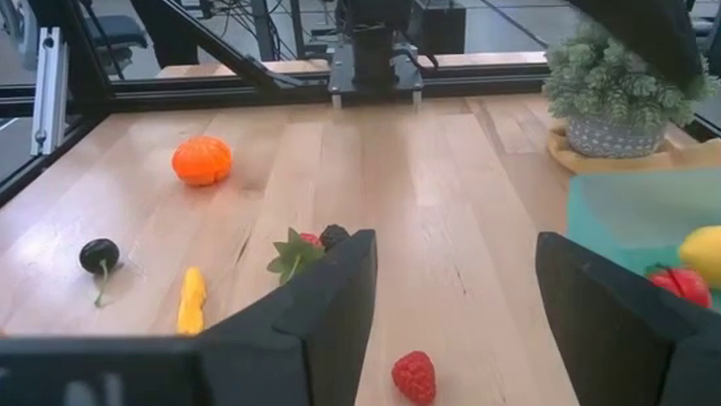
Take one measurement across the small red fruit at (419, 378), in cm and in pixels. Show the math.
Real span: about 2.1 cm
Opposite edges: (398, 389), (434, 371)
Span in the image = sqrt((434 - 398)^2 + (389 - 371)^2) = 40 px
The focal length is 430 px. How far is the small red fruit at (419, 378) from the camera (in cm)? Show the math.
Distance = focal length * real span / span in the image = 430 * 2.1 / 40 = 22.6 cm
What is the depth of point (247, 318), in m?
0.063
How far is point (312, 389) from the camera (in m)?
0.060
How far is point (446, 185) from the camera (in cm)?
41.6
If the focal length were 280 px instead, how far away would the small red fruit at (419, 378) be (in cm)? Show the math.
Distance = focal length * real span / span in the image = 280 * 2.1 / 40 = 14.7 cm
